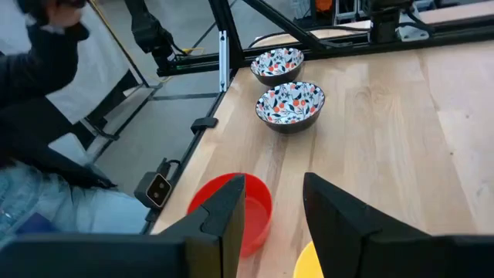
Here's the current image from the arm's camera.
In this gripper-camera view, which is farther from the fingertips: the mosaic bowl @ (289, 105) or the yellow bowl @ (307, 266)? The mosaic bowl
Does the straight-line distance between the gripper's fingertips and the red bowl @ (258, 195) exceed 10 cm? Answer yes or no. Yes
